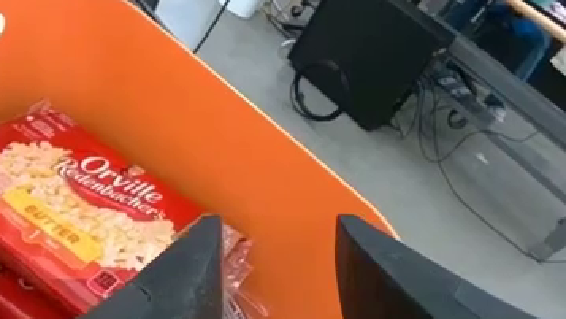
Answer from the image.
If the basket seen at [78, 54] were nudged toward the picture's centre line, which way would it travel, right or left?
Right.
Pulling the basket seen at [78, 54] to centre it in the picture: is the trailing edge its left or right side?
Left.
